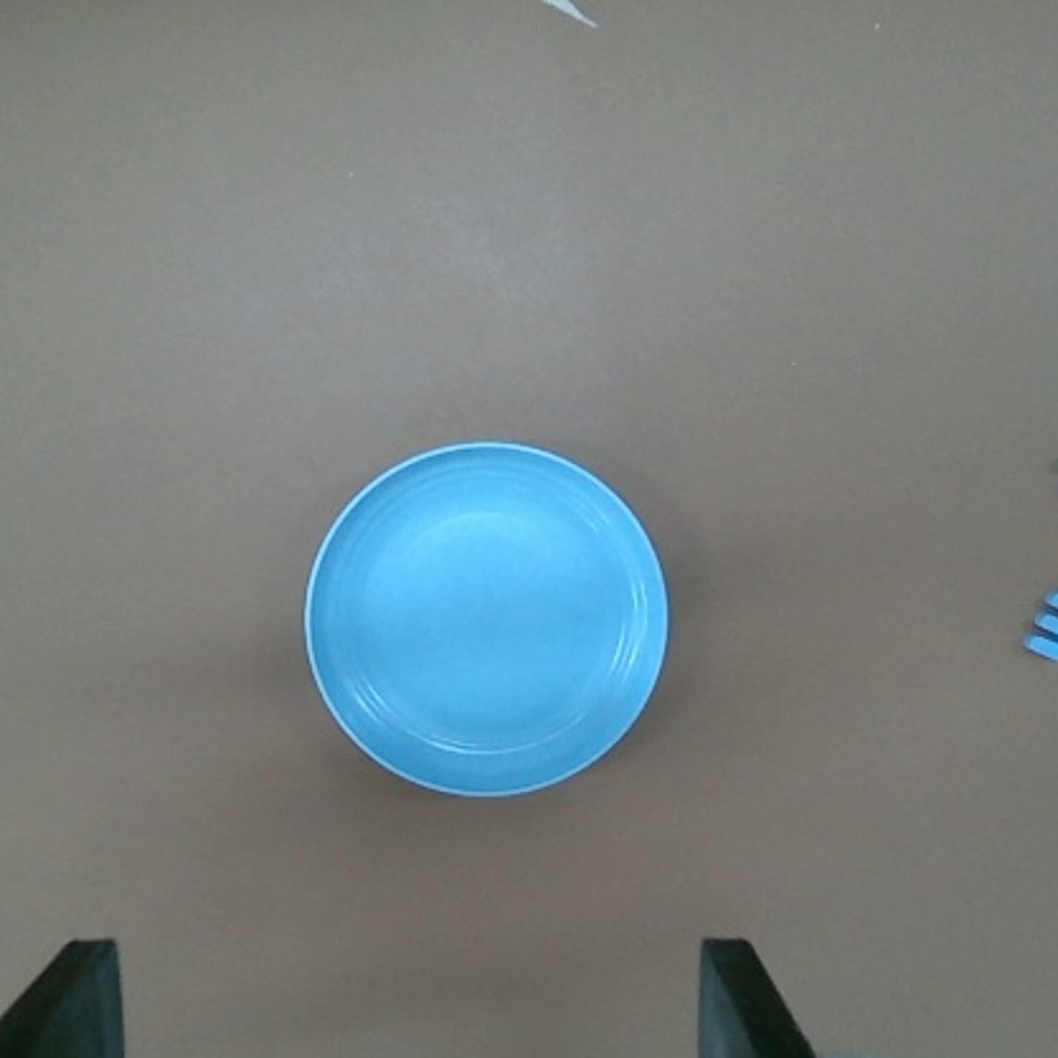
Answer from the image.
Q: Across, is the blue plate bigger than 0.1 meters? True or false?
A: true
